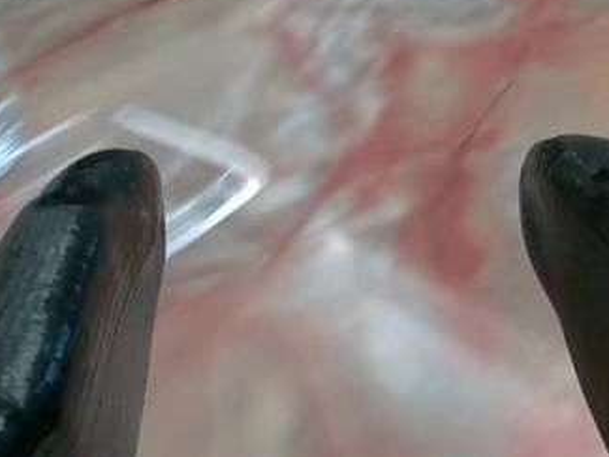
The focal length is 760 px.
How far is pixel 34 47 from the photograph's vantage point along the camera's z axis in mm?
447

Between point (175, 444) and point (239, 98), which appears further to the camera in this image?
point (239, 98)

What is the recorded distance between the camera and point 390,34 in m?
0.379

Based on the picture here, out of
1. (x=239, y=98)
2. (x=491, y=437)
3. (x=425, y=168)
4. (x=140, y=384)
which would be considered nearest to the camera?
(x=140, y=384)

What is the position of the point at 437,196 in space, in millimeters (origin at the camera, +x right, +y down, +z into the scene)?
(45, -11, 266)

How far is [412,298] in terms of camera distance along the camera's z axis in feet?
0.747

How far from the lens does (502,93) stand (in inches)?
12.45

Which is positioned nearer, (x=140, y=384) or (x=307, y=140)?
(x=140, y=384)

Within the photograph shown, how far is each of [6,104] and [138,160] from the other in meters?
0.259

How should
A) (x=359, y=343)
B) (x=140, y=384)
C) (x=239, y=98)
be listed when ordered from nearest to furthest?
(x=140, y=384) → (x=359, y=343) → (x=239, y=98)

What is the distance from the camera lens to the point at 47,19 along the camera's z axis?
0.485 meters

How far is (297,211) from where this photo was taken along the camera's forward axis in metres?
0.271

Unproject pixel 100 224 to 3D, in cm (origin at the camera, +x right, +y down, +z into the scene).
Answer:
(-1.9, 0.0, 7.1)

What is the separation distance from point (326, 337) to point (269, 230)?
57 millimetres

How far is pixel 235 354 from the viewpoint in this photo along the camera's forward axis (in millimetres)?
220

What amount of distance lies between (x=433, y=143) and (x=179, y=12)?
0.733ft

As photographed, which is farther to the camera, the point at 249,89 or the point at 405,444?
the point at 249,89

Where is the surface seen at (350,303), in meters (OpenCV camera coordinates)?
(0.013, 0.023, 0.229)

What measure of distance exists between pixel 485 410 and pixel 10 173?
22.6 cm

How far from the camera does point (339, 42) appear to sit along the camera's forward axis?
1.247 ft

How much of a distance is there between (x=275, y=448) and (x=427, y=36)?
9.49 inches

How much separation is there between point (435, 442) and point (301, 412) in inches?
1.39

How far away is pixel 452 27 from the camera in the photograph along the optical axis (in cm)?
37.4
